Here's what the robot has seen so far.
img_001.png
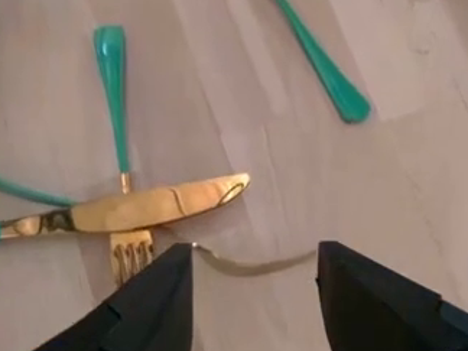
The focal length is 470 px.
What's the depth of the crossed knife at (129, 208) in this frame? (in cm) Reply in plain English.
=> It's about 24.1 cm away.
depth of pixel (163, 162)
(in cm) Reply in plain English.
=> It's about 27.0 cm away.
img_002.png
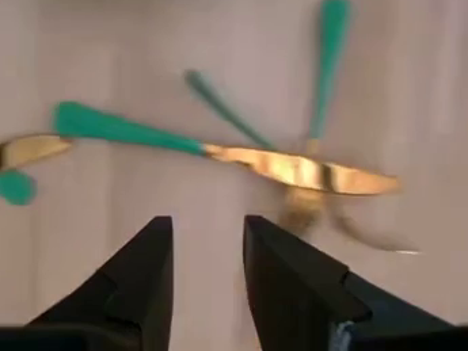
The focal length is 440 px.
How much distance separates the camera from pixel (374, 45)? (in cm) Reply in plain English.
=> Approximately 31.1 cm.
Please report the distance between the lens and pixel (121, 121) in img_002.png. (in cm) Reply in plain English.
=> Depth: 28.1 cm.
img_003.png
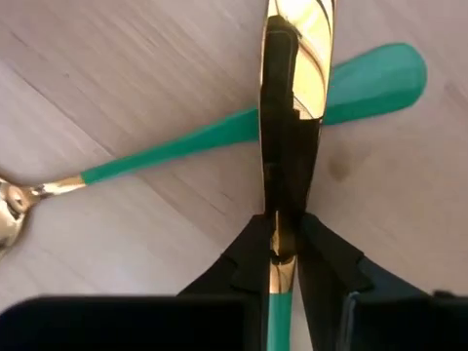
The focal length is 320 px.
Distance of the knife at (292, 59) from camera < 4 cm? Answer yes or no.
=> No.
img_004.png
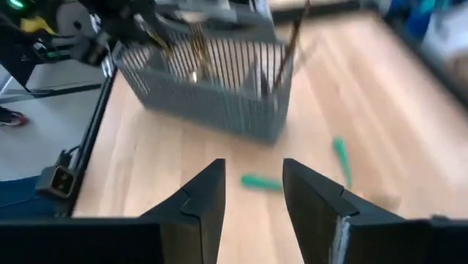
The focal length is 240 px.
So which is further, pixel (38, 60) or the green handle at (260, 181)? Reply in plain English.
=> Probably pixel (38, 60).
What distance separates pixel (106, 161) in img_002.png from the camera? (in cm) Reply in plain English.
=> Pixel (106, 161) in img_002.png sits about 28.6 cm away.
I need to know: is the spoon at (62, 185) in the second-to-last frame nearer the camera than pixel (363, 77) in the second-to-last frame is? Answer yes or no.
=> No.
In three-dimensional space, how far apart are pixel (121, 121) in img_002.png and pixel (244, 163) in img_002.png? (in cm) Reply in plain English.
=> It's about 8.6 cm.
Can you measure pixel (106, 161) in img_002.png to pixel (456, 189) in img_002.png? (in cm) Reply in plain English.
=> Around 24.7 cm, point to point.
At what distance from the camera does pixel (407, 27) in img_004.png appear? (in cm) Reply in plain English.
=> About 56.7 cm.
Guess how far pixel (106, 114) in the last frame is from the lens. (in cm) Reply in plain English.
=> Somewhere near 54.2 cm.
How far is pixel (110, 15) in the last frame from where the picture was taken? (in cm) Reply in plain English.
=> It's roughly 30.6 cm from the lens.
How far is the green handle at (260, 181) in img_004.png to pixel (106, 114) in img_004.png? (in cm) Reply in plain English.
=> That's roughly 38.6 cm.
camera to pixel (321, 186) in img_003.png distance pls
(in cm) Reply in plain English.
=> Close to 10.9 cm.
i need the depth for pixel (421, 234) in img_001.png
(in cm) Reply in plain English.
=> It's about 27.1 cm away.
